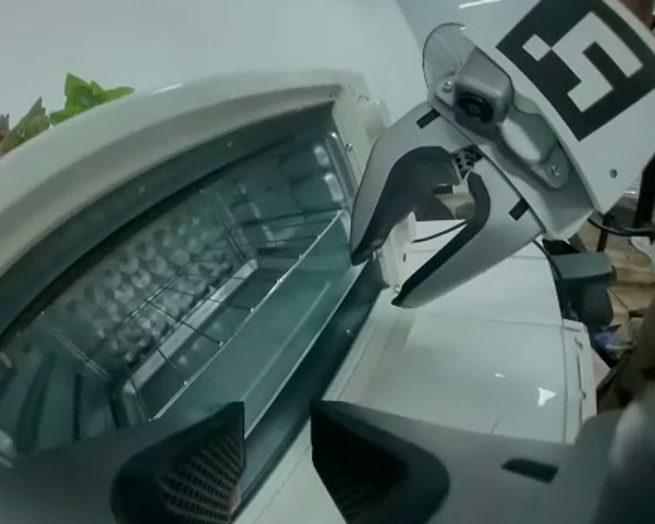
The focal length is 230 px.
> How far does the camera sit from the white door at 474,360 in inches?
7.9
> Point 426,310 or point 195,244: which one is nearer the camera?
point 426,310
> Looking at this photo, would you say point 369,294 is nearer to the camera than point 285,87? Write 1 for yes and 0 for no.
0
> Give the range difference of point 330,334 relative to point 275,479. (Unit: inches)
5.2
